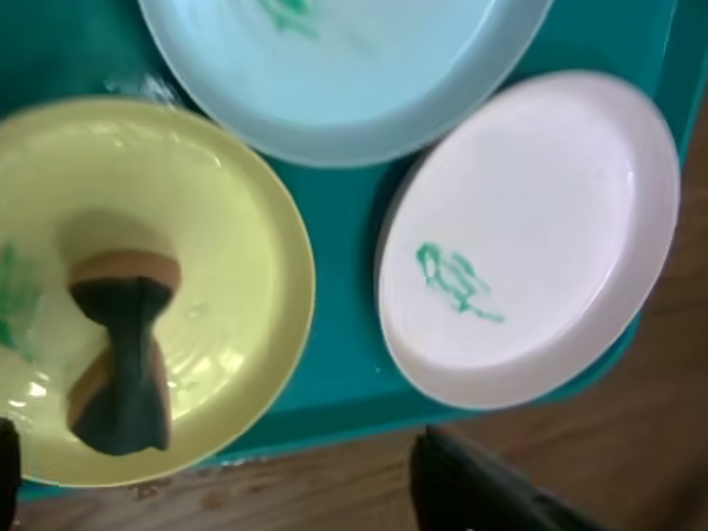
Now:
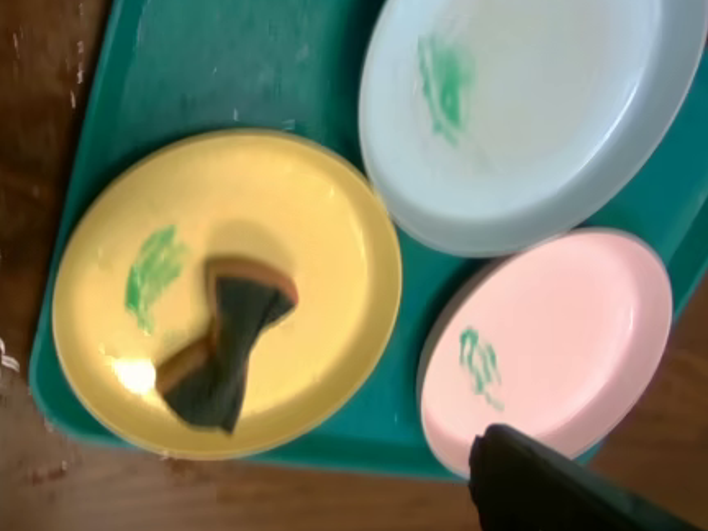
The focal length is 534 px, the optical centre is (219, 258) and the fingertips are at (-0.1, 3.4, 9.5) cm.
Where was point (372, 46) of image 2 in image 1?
out of view
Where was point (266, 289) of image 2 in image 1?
[127, 285]
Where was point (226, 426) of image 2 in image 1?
[158, 445]
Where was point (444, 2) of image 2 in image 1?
out of view
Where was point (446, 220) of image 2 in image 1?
[335, 131]
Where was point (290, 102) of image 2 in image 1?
[85, 55]
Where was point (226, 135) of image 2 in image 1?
[10, 121]
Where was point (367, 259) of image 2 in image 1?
[257, 206]
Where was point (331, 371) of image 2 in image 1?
[269, 342]
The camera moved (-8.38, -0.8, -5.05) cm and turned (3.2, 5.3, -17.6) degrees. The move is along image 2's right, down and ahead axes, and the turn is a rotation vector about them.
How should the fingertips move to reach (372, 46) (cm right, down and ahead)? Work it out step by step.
Same point in image 1: out of view, so can't triangulate
Depth by eye ≈ 24.3 cm
Right of the camera = (x − centre x) × depth ÷ focal length = (372 − 219) × 24.3 ÷ 534 = 7.0 cm
Down from the camera = (y − centre y) × depth ÷ focal length = (46 − 258) × 24.3 ÷ 534 = -9.6 cm
Offset = (right, down, depth) − fingertips = (7.0, -9.6, 24.3) − (-0.1, 3.4, 9.5) = (7.1, -13.0, 14.8) cm
Between the fingers? no
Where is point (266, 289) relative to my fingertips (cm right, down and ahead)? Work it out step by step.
Same point in image 1: (127, 285)
Lens distortion: small
Without the rotation = (127, 285) rotated by (-3.2, -5.3, 17.6) degrees = (67, 278)
Shift in x = 67 − 266 = -199 px
Pixels from centre = 67 − 219 = -152 px
Depth = (focal length × move right − pixels from centre × move ahead) ÷ shift = (534 × (-8.38) − (-152) × (-5.05)) ÷ (-199) = (-4474.92 − 767.6) ÷ (-199) = -5242.52 ÷ (-199) = 26.3 cm
Right of the camera = (x − centre x) × depth ÷ focal length = (266 − 219) × 26.3 ÷ 534 = 2.3 cm
Down from the camera = (y − centre y) × depth ÷ focal length = (289 − 258) × 26.3 ÷ 534 = 1.5 cm
Offset = (right, down, depth) − fingertips = (2.3, 1.5, 26.3) − (-0.1, 3.4, 9.5) = (2.4, -1.9, 16.8) cm
Between the fingers? no
